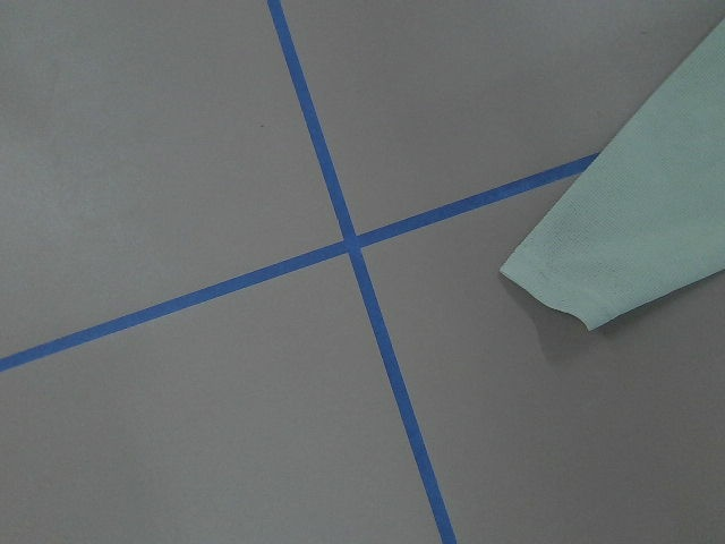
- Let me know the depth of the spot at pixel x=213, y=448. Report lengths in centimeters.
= 39.9
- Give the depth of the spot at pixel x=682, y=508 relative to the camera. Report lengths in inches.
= 14.2
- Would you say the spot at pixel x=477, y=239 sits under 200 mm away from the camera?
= Nope.
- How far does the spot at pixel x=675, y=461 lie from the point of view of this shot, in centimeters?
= 36.3
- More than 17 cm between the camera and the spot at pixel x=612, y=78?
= Yep.
